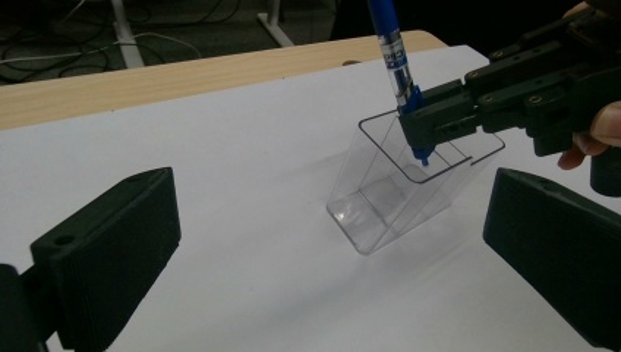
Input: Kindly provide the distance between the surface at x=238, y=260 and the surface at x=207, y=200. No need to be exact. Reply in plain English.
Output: Straight-line distance, the surface at x=238, y=260 to the surface at x=207, y=200: 6 centimetres.
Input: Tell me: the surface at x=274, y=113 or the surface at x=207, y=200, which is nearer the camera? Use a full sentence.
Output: In the comparison between the surface at x=274, y=113 and the surface at x=207, y=200, the closer to the camera is the surface at x=207, y=200.
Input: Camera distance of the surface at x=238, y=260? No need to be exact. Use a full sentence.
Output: The surface at x=238, y=260 appears at a camera distance of 24 centimetres.
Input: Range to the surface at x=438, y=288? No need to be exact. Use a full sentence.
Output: The surface at x=438, y=288 sits 26 centimetres from the camera.
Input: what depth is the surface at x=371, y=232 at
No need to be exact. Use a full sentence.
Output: The estimated depth of the surface at x=371, y=232 from the camera is 25 centimetres.
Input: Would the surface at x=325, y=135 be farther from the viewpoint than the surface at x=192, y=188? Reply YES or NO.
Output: YES
